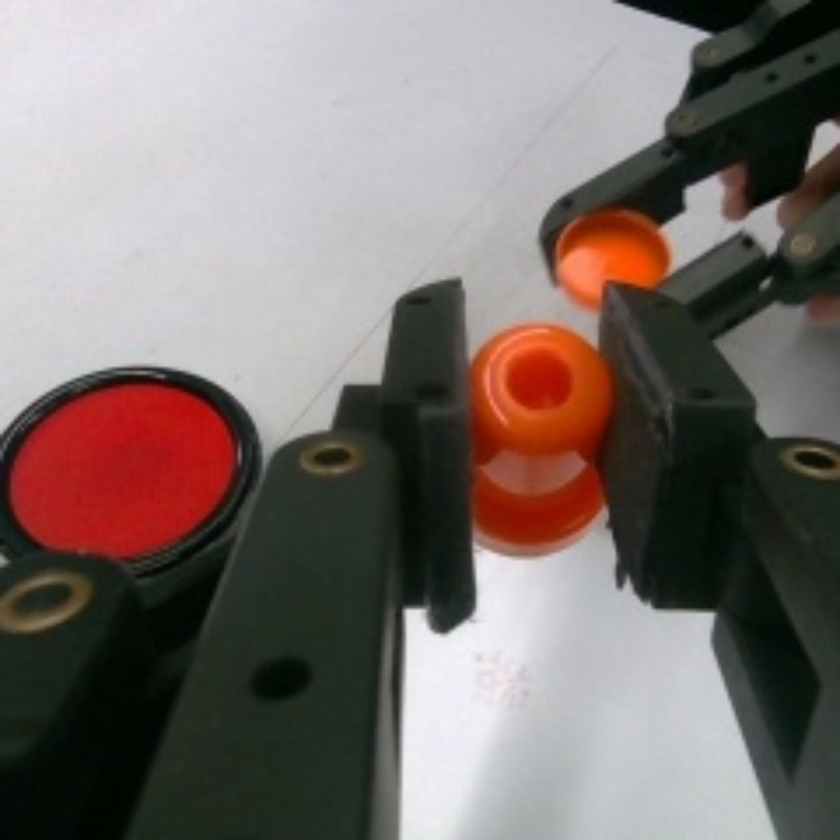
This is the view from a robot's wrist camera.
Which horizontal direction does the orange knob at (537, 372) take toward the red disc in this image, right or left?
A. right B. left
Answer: B
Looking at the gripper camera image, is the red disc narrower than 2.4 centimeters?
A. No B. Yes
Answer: A
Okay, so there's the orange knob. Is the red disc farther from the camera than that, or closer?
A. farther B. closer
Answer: A
